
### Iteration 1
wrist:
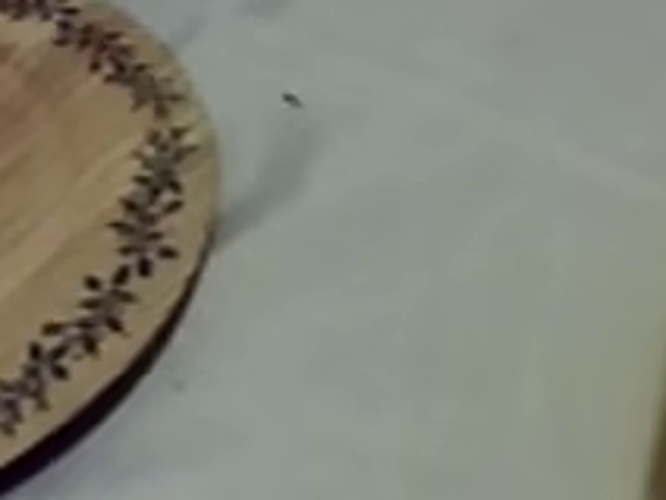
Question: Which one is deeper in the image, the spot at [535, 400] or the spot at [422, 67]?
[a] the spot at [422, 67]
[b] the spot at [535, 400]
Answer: [a] the spot at [422, 67]

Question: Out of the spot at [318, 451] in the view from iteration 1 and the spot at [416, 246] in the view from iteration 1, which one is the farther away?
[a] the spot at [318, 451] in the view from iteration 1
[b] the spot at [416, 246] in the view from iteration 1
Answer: [b] the spot at [416, 246] in the view from iteration 1


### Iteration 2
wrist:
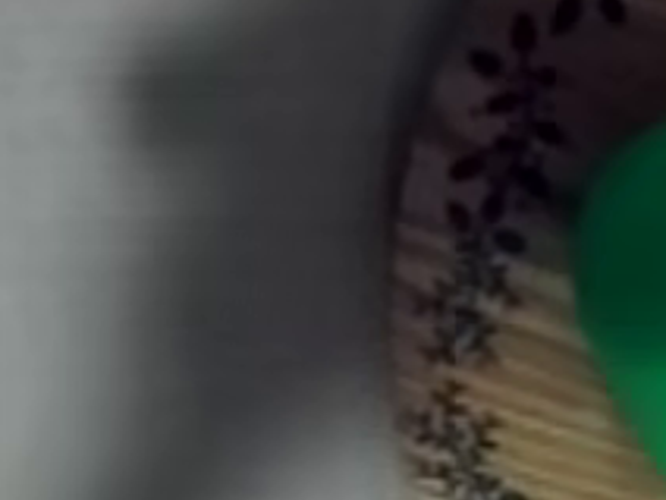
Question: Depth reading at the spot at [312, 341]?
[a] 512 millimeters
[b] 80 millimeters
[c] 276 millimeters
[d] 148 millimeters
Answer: [c] 276 millimeters

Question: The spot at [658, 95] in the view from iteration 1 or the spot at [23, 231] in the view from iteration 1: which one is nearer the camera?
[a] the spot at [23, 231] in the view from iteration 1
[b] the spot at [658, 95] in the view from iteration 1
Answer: [a] the spot at [23, 231] in the view from iteration 1

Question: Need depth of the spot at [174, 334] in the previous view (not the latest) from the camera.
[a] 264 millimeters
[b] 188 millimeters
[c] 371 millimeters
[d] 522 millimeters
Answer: [c] 371 millimeters

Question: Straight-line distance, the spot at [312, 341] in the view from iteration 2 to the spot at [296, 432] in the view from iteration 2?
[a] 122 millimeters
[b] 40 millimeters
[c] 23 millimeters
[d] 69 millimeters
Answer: [c] 23 millimeters

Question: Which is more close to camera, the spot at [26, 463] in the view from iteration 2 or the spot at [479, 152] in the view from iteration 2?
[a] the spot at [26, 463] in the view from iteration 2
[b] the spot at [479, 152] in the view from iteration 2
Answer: [b] the spot at [479, 152] in the view from iteration 2

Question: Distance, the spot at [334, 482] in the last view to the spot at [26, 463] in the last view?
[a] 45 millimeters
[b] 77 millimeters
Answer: [b] 77 millimeters

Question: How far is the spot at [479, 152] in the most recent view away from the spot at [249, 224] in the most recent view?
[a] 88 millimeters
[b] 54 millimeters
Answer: [b] 54 millimeters

